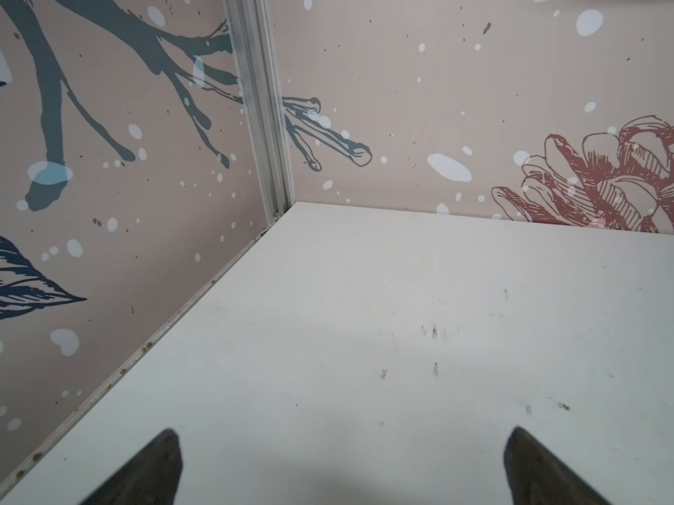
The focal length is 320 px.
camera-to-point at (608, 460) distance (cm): 19
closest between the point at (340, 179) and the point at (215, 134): point at (215, 134)
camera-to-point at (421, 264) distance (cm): 36
